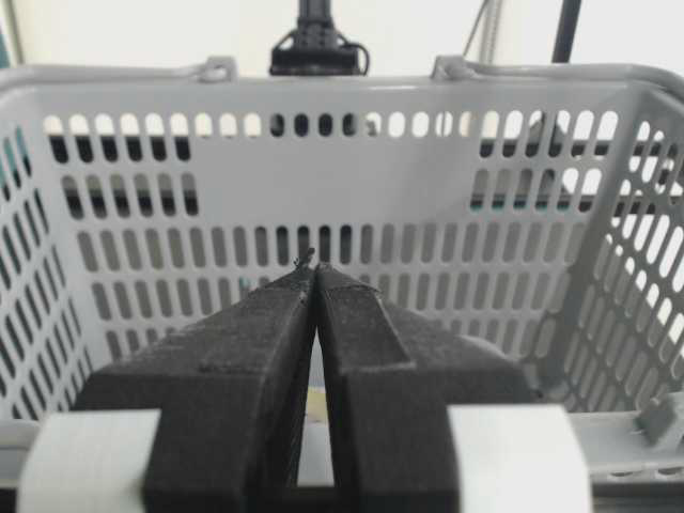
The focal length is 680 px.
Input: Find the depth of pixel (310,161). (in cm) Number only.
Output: 47.2
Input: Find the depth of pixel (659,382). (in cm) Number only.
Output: 43.2
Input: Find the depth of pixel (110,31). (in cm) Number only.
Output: 95.7
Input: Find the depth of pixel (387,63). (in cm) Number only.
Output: 98.2
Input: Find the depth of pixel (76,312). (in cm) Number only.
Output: 49.7
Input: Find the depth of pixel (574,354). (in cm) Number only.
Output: 53.9
